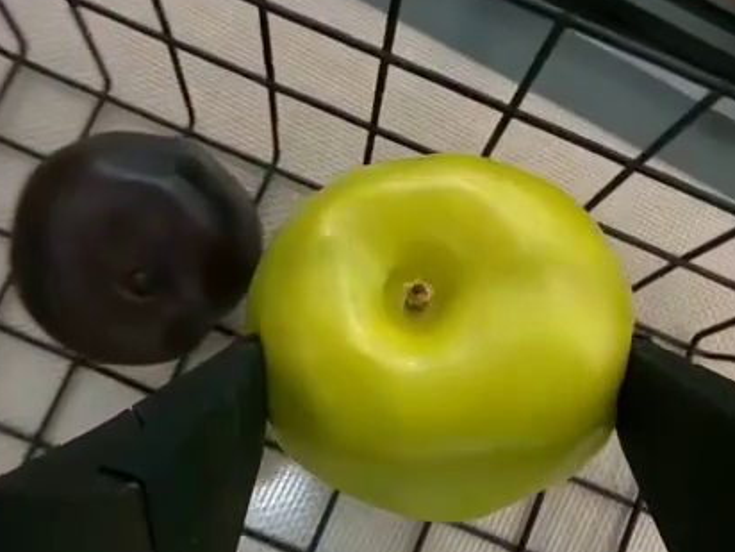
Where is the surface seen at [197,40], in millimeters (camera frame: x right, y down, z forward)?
(-54, -75, 187)

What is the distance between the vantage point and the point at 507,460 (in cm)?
9.2

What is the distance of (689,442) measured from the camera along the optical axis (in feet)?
0.261

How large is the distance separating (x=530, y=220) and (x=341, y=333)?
3.6 cm

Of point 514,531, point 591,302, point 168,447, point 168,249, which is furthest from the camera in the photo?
point 514,531

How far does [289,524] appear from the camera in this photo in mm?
168

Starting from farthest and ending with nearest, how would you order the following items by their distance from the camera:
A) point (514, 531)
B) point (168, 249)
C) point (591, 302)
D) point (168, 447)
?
point (514, 531) > point (168, 249) > point (591, 302) > point (168, 447)

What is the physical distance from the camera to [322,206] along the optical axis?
0.104 m

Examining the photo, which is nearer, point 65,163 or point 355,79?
point 65,163

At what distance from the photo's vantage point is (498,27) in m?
0.186

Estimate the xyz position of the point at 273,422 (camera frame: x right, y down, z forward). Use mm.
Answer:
(-16, 26, 105)

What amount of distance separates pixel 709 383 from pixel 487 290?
3.5cm

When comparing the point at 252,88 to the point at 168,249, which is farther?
the point at 252,88

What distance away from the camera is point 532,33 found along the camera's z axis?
18.6 cm

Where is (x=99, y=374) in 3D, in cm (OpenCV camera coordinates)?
(-7.8, 2.9, 17.4)

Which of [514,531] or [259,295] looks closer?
[259,295]

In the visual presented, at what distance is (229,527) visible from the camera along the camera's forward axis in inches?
3.37

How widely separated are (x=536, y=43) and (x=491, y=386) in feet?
0.456

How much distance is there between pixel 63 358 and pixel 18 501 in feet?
0.475

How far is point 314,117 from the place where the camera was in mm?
183

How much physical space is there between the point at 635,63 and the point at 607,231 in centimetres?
6.0

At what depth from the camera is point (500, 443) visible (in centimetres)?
9.0

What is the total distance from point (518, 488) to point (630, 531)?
0.096m
